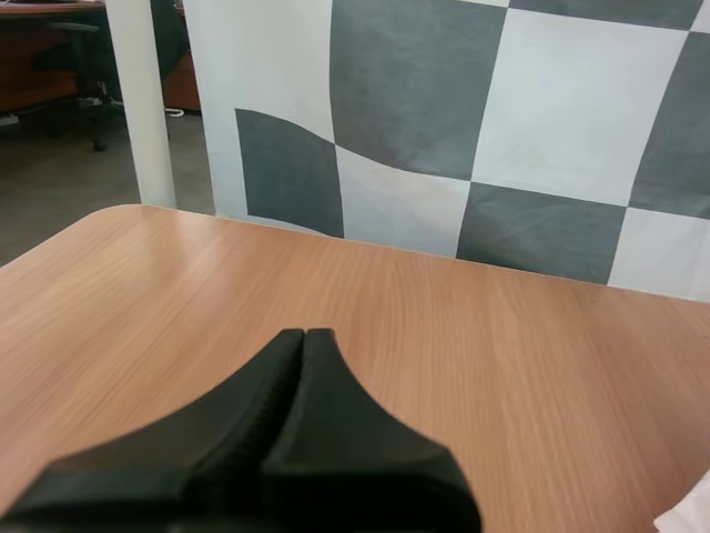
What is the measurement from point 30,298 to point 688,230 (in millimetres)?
594

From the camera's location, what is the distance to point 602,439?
0.275 meters

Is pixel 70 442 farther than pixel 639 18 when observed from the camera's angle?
No

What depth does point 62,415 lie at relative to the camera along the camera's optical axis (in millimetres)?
255

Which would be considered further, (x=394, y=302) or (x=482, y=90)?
(x=482, y=90)

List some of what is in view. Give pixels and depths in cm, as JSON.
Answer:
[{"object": "pack", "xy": [690, 513], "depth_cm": 19.2}]

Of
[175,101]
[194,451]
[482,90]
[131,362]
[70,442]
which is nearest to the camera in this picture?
[194,451]

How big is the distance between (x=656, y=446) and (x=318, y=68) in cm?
41.4

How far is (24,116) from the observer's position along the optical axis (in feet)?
7.744

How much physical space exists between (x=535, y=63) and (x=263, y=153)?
0.965 feet

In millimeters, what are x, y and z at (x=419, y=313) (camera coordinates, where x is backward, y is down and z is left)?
(-370, 42, -49)

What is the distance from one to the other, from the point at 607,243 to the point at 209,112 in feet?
1.480

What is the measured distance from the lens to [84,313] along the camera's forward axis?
0.331m

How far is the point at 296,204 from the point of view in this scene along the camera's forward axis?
507 mm

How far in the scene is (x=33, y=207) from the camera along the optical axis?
174.0 centimetres

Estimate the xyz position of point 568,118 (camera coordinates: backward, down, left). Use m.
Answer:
(-0.407, -0.140, -0.196)

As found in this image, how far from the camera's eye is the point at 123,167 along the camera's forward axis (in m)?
2.176

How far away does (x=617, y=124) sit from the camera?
404 millimetres
